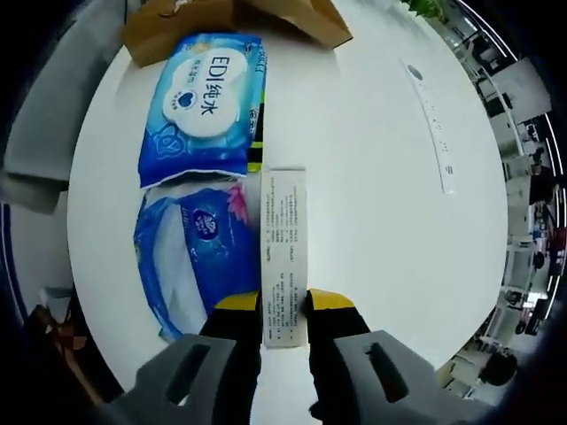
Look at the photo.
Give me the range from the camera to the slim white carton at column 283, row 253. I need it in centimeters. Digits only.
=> 10.3
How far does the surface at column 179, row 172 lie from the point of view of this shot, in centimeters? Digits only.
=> 12.7
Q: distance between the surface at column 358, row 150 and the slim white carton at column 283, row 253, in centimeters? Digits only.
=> 14.9
